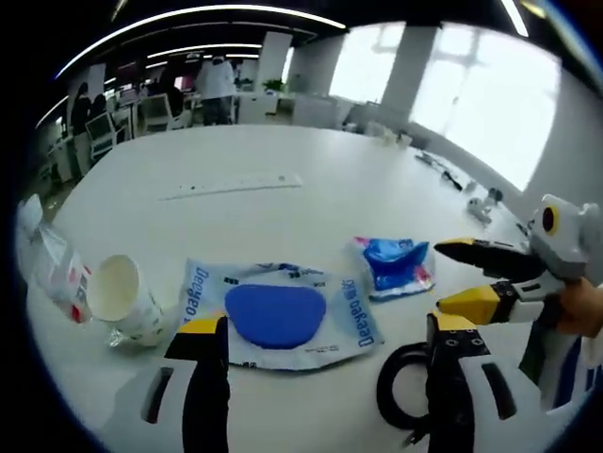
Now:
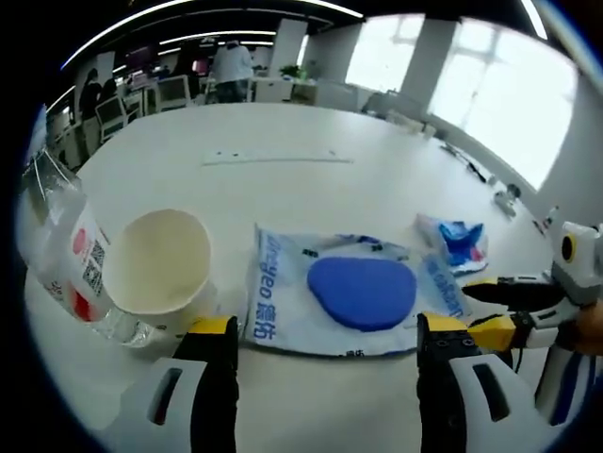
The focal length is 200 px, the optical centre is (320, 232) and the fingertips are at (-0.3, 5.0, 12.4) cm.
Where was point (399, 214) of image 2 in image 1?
[338, 237]
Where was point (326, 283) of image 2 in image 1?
[238, 307]
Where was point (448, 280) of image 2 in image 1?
[362, 308]
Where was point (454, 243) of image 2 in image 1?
[387, 266]
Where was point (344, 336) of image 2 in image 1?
[247, 350]
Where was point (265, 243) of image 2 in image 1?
[193, 273]
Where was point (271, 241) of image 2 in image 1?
[199, 271]
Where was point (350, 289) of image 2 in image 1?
[257, 312]
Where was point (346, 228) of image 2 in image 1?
[271, 257]
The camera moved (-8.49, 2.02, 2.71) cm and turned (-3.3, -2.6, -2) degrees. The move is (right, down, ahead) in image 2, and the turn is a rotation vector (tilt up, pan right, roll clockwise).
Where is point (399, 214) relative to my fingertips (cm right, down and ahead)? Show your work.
Match in image 1: (338, 237)
Lens distortion: too large to triangulate
Depth ≈ 29.0 cm
Right of the camera ≈ 12.1 cm
Down from the camera ≈ -2.8 cm
From the fingertips = (right, down, depth) - fingertips = (12.1, -2.8, 29.0) - (-0.3, 5.0, 12.4) = (12.4, -7.8, 16.6) cm
Between the fingers? no
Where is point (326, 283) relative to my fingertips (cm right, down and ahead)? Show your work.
Match in image 1: (238, 307)
Lens distortion: too large to triangulate
Depth ≈ 16.6 cm
Right of the camera = (x - centre x) · depth / focal length = (326 - 320) · 16.6 / 200 = 0.5 cm
Down from the camera = (y - centre y) · depth / focal length = (283 - 232) · 16.6 / 200 = 4.2 cm
From the fingertips = (right, down, depth) - fingertips = (0.5, 4.2, 16.6) - (-0.3, 5.0, 12.4) = (0.8, -0.8, 4.2) cm
Between the fingers? no
